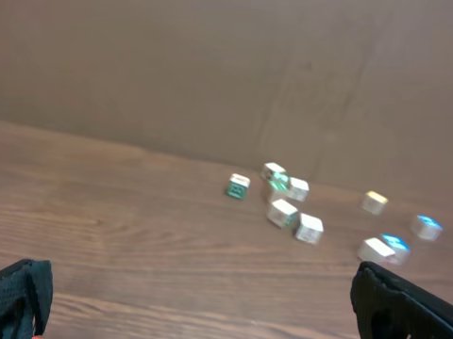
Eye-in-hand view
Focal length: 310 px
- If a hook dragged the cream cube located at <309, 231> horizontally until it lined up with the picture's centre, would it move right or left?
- left
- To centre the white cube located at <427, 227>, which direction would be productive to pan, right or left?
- right
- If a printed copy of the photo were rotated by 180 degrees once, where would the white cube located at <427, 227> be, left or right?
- left
